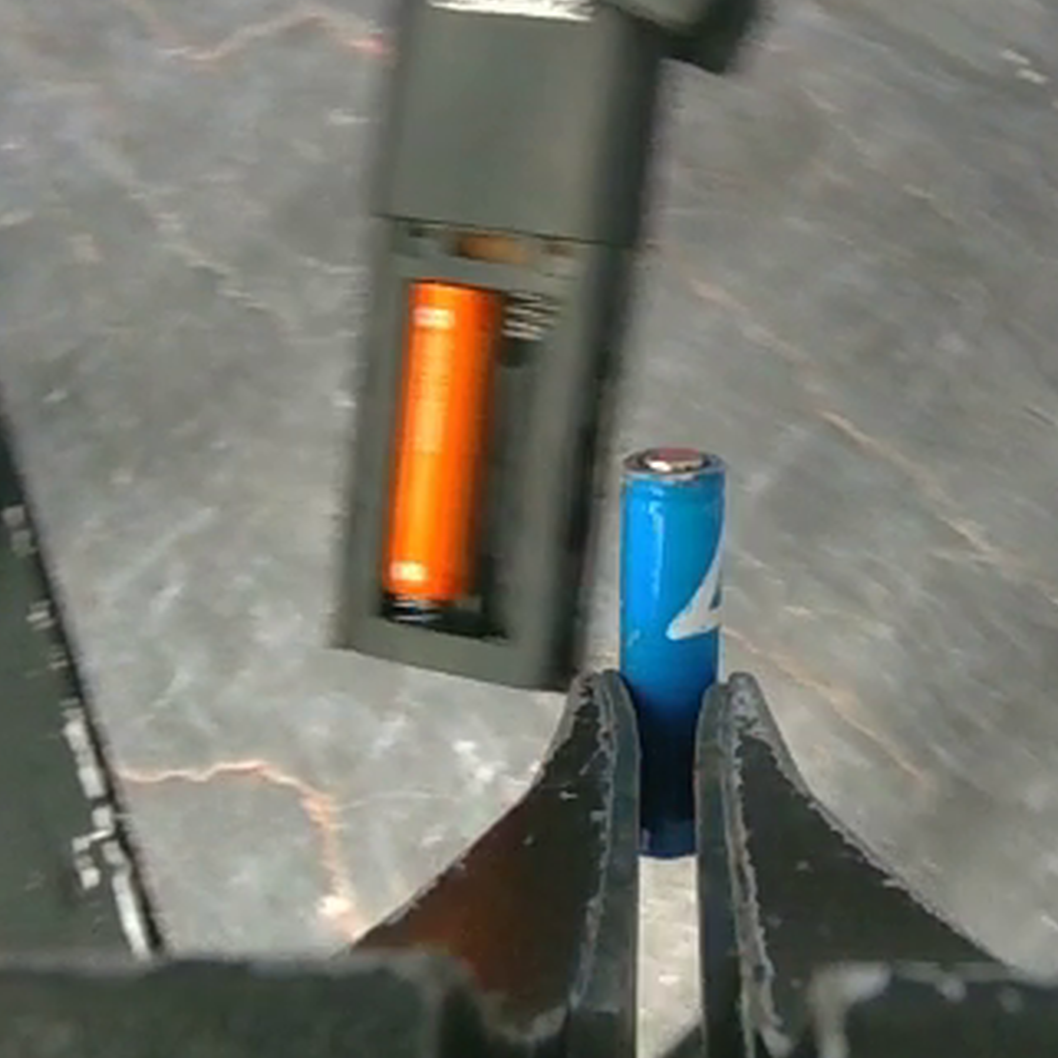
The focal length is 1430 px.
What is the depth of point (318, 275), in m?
0.404
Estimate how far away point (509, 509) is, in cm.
19.1
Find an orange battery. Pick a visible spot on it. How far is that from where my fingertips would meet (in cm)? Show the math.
Where the fingertips would meet: pixel (676, 699), depth ≈ 15.0 cm
Orange battery: pixel (449, 311), depth ≈ 18.6 cm
Ahead = object depth − fingertip depth = 18.6 − 15.0 = 3.6 cm
Right of the fingertips ≈ -3.0 cm
Down from the fingertips ≈ -4.6 cm
Straight-line distance = √(ahead² + right² + down²) = √(3.6² + (-3.0)² + (-4.6)²) = 6.6 cm
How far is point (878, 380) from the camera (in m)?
0.334
